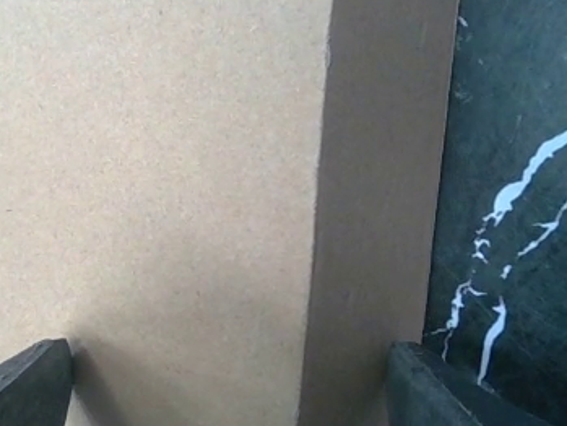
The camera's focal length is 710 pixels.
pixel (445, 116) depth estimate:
164 millimeters
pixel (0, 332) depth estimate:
156 millimeters
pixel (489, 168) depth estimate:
162 millimeters
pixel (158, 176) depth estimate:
128 millimeters
